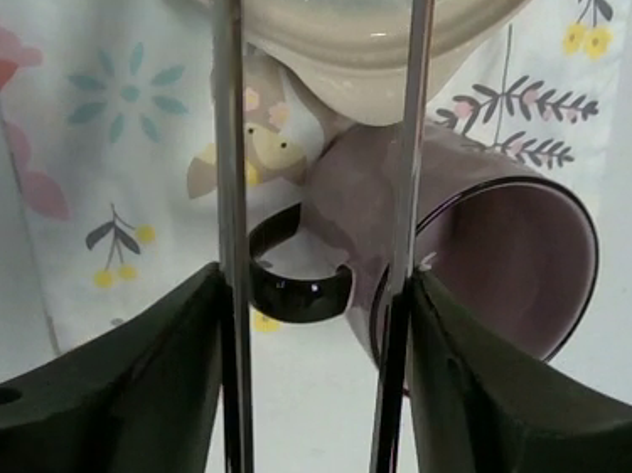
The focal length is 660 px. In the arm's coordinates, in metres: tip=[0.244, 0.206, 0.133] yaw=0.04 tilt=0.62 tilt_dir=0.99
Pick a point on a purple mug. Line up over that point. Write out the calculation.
Purple mug: pixel (479, 239)
Where the gripper would land: (209, 138)
Gap right in the picture ≈ 0.104 m
Gap up in the picture ≈ -0.047 m
Picture right, in the arm's axes = (cos(yaw), sin(yaw)) = (cos(0.04), sin(0.04)) = (0.999, 0.040)
Picture up, in the arm's axes = (-sin(yaw), cos(yaw)) = (-0.040, 0.999)
Move = gap right · picture right + gap up · picture up = 0.104 · (0.999, 0.040) + (-0.047) · (-0.040, 0.999) = (0.106, -0.043) m
Target = tip + move = (0.244, 0.206) + (0.106, -0.043) = (0.350, 0.163) m
Distance to move = √(0.106² + (-0.043)²) = 0.114 m
Lined up before the move (within 0.02 m)? 0.114 ≥ 0.02, so no
